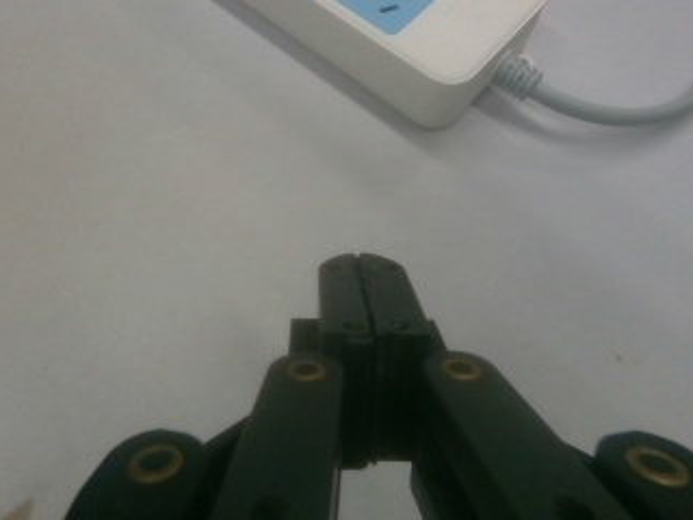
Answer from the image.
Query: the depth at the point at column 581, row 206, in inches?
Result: 7.5
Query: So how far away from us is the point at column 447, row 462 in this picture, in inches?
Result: 2.5
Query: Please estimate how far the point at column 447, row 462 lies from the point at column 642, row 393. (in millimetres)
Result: 137
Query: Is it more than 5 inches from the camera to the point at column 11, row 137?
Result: yep
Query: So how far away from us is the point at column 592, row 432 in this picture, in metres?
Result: 0.162
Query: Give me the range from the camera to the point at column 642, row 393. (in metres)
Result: 0.168
